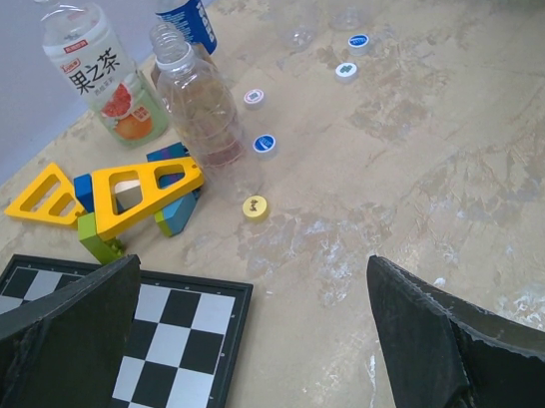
Query: Find x, y, z, in cm, such that the bottle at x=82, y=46 is at the fingertip point plus (x, y, z) along the camera axes x right, y down, z forward.
Result: (-20.6, -19.6, 28.3)
